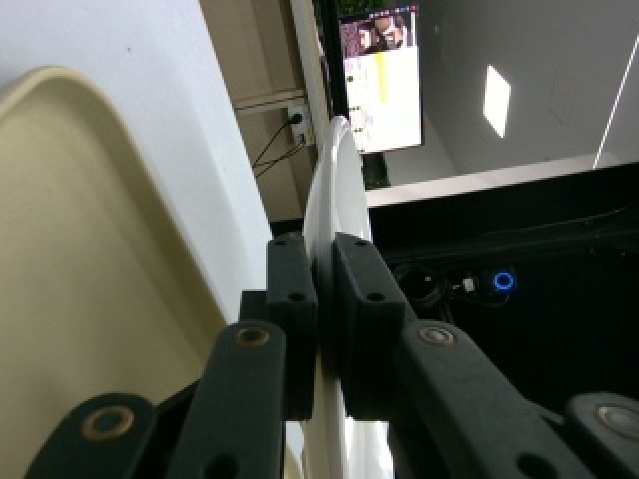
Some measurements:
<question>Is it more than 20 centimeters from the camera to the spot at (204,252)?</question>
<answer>yes</answer>
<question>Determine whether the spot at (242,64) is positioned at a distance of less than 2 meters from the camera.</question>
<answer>yes</answer>
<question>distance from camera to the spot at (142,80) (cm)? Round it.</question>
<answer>About 21 centimeters.</answer>
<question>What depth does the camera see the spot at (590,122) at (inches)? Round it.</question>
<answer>Its depth is about 105 inches.</answer>
